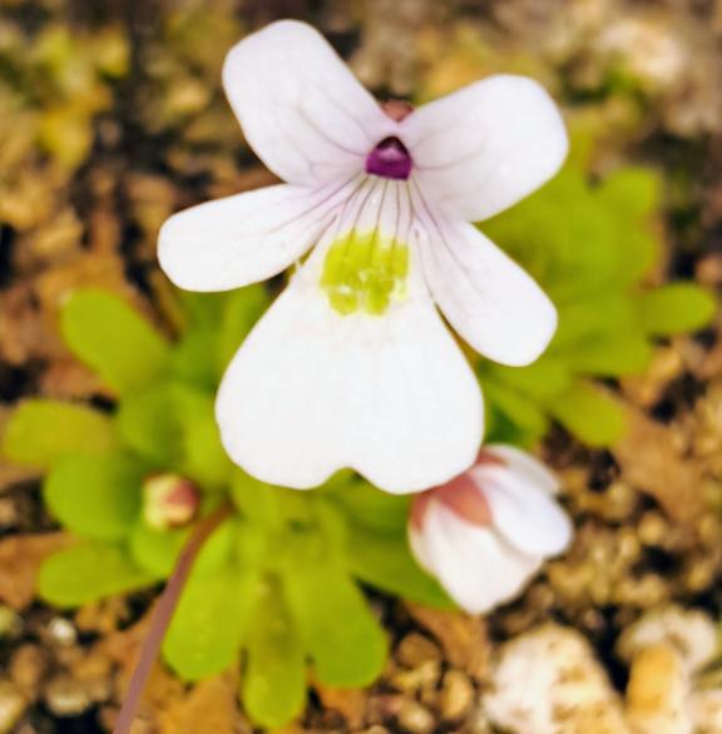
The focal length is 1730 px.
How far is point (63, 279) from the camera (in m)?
0.12
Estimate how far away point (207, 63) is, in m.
0.13
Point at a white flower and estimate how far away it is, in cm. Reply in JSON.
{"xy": [366, 264], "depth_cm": 8.5}
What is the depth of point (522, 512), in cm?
9.3
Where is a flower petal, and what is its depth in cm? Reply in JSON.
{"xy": [350, 395], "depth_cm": 8.7}
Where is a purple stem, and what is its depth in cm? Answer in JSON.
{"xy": [166, 615], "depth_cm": 8.9}
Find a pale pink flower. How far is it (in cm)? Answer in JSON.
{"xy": [489, 527], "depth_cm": 9.3}
